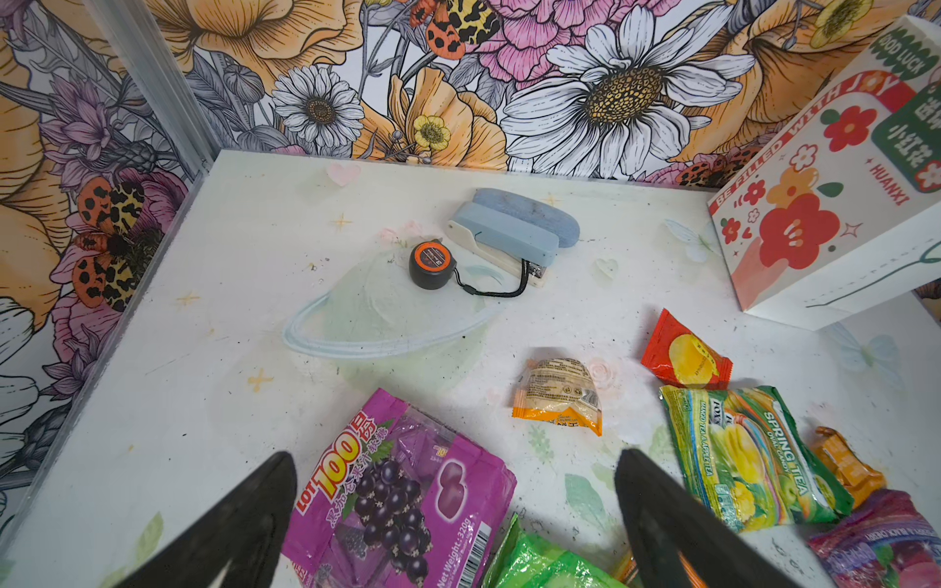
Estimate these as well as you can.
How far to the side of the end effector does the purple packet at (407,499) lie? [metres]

left: 0.04 metres

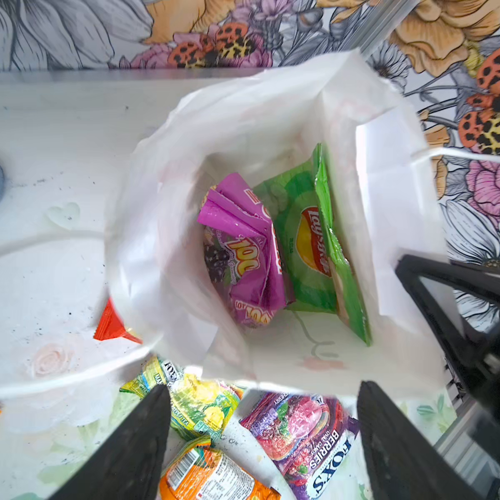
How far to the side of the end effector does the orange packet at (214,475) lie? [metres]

left: 0.06 metres

